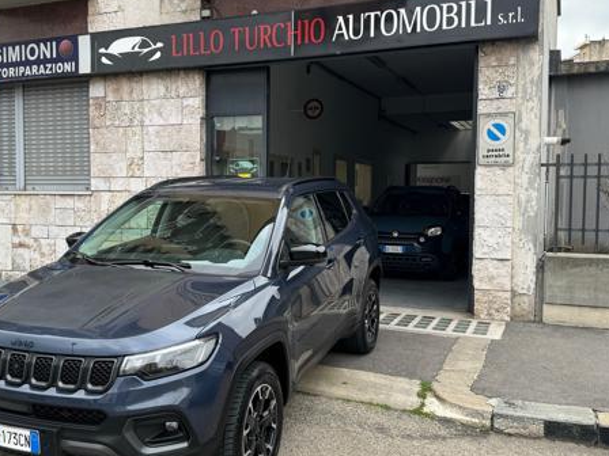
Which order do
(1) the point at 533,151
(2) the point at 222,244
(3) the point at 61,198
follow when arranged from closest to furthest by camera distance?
(2) the point at 222,244 → (1) the point at 533,151 → (3) the point at 61,198

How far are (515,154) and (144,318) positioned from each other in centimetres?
556

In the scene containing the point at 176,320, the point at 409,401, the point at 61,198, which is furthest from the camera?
the point at 61,198

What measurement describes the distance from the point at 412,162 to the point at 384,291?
1405 cm

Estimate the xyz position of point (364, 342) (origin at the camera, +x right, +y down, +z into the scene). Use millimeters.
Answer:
(558, 1066, 6150)

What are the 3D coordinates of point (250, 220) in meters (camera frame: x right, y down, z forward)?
(-0.36, -0.05, 4.42)

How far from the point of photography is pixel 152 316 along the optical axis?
3267 mm

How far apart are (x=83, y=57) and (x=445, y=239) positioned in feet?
20.5

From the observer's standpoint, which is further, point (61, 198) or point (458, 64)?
point (458, 64)

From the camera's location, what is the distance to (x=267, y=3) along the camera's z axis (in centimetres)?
866

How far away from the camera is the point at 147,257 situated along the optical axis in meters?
4.22

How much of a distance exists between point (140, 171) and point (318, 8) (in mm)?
3424

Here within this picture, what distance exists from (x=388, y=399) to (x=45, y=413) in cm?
288

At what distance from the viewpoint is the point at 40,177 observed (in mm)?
10328

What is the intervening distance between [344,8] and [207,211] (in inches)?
173

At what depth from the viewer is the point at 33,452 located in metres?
3.03

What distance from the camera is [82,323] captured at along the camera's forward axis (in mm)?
3214

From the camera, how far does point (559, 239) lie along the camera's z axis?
9.53m

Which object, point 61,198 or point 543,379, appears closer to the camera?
point 543,379

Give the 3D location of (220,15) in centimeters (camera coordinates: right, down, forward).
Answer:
(-113, -288, 887)

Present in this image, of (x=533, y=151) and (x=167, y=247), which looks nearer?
(x=167, y=247)

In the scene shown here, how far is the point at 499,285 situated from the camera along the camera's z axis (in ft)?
25.4

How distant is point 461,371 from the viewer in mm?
5746
